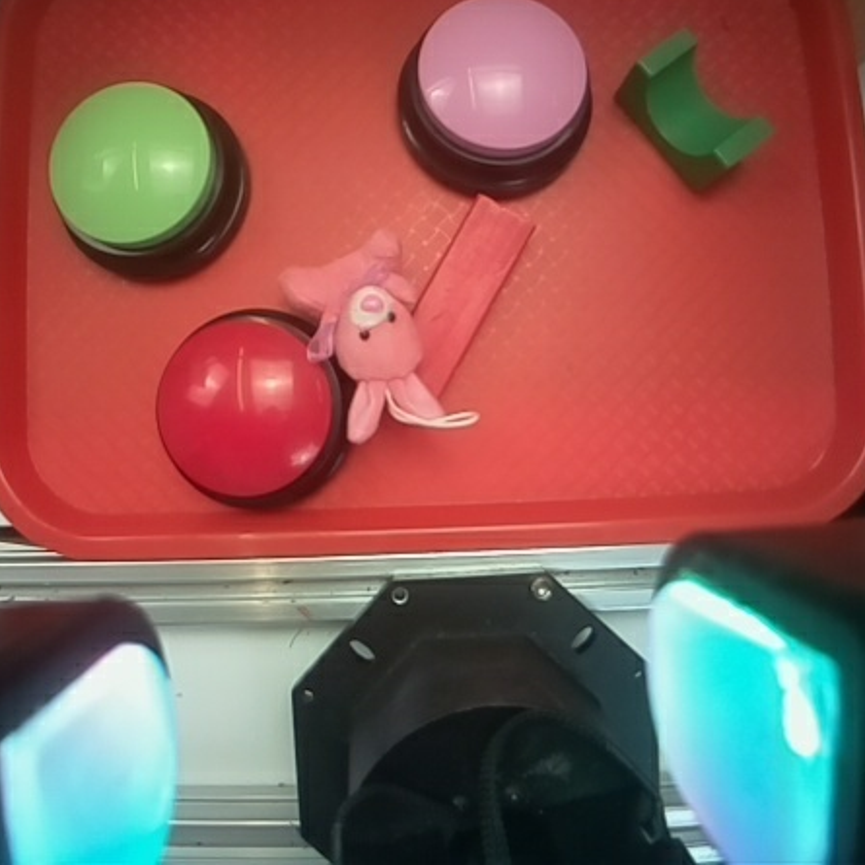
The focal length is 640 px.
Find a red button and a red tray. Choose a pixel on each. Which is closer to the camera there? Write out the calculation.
Red button: pixel (247, 403), depth ≈ 25.0 cm
Red tray: pixel (685, 418), depth ≈ 28.8 cm
Compare the depths: 25.0 < 28.8
Closer: red button
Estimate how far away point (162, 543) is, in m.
0.270
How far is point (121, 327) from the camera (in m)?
0.284
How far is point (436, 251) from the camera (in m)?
0.288
